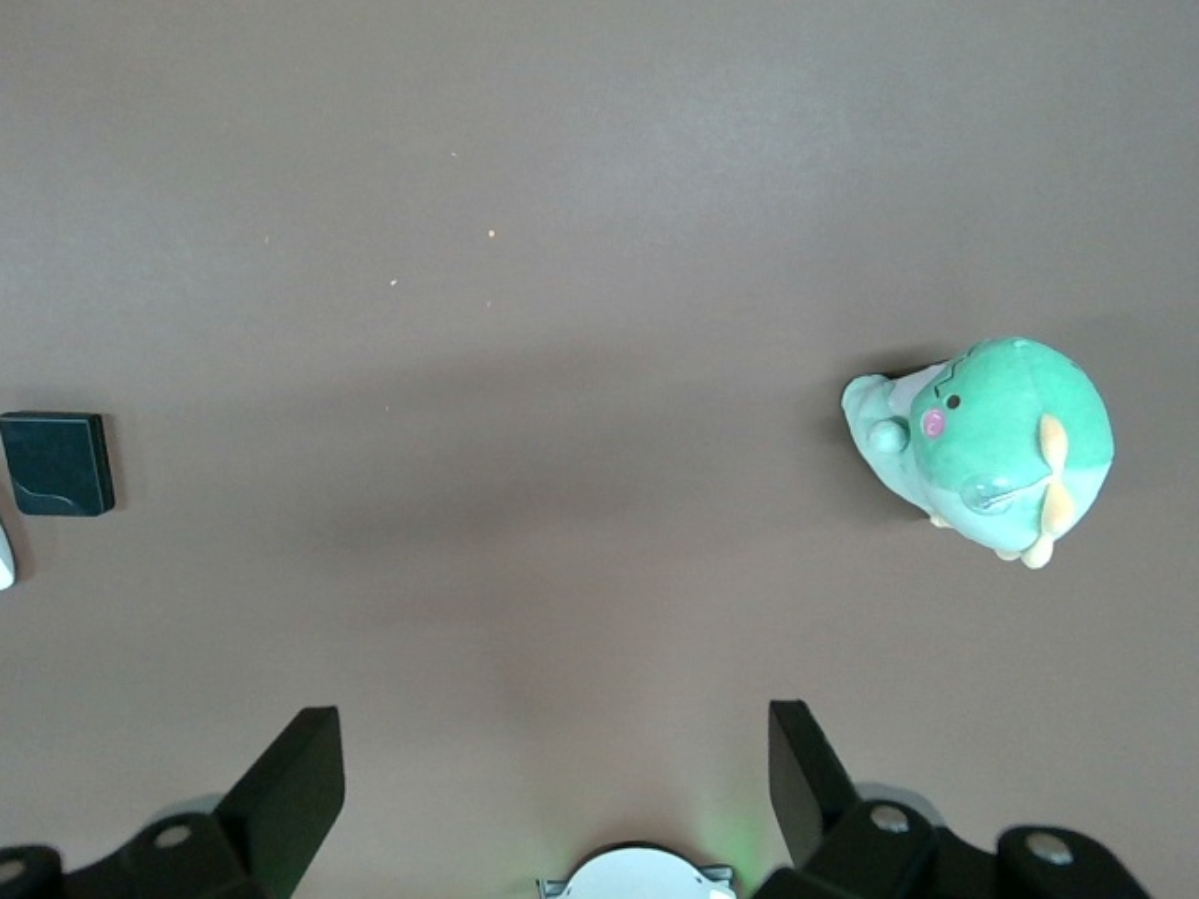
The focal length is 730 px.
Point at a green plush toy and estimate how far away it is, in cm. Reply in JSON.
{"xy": [993, 439], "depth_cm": 38.7}
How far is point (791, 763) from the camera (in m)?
0.130
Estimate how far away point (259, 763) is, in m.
0.123
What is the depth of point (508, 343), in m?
0.550
